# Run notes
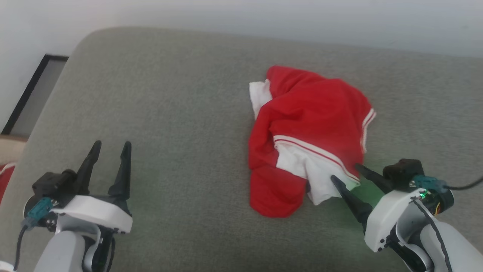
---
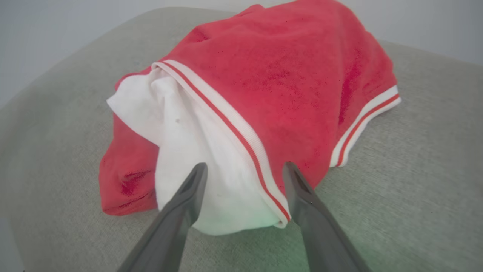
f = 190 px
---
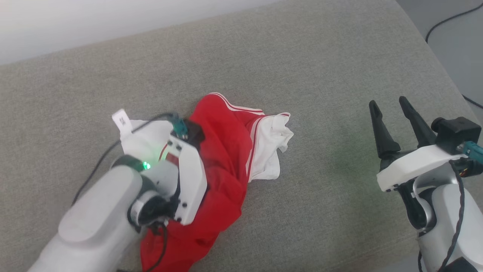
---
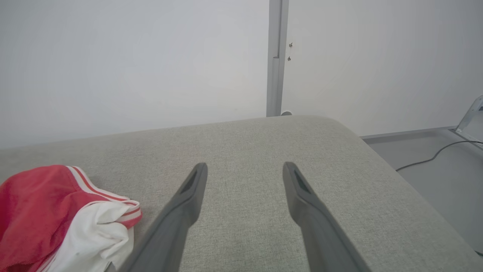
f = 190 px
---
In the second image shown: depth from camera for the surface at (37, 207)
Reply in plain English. I'd say 0.196 m.
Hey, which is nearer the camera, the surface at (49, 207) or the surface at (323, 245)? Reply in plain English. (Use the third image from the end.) Closer: the surface at (323, 245)
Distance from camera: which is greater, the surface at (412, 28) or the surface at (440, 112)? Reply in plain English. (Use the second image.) I'd go with the surface at (412, 28).
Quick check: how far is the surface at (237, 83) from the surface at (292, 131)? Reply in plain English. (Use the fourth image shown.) I get 0.251 m.
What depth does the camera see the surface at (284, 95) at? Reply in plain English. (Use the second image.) It's about 0.133 m away.
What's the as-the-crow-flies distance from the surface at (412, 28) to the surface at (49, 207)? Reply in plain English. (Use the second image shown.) That's roughly 0.611 m.
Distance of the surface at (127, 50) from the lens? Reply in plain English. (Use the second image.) I'd estimate 0.344 m.
